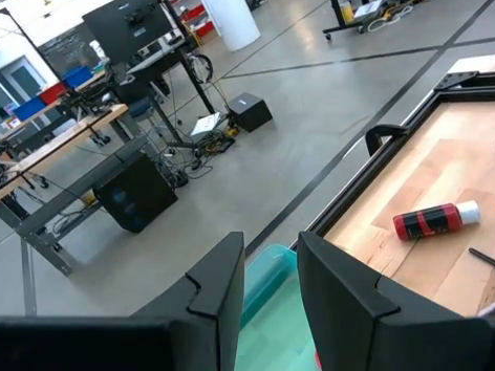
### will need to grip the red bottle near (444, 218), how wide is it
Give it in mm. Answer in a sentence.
The real-world width of the red bottle near (444, 218) is close to 33 millimetres.

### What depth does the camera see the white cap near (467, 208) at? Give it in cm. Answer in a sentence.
In camera coordinates, the white cap near (467, 208) has a depth of 42.0 centimetres.

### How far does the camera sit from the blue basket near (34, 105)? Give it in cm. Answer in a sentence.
From where the picture was taken, the blue basket near (34, 105) is about 455.0 centimetres away.

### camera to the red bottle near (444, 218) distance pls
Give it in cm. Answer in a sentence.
The z-distance from the camera to the red bottle near (444, 218) is 42.4 centimetres.

